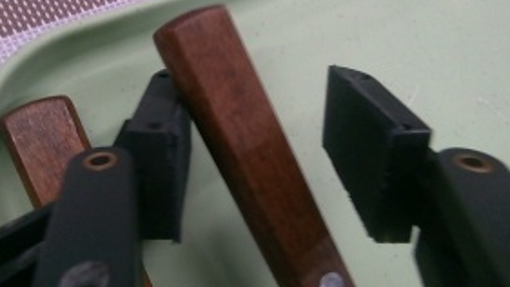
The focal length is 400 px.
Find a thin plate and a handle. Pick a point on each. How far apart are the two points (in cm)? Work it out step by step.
Thin plate: pixel (451, 4), depth ≈ 17.8 cm
Handle: pixel (198, 44), depth ≈ 7.5 cm
Gap in the image plane ≈ 11.3 cm
Depth gap = 17.8 - 7.5 = 10.3 cm
Total distance = √(gap in the image plane² + depth gap²) = √(11.3² + 10.3²) = 15.3 cm
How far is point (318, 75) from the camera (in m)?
0.136
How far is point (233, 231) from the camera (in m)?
0.106
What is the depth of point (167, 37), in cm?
7.4
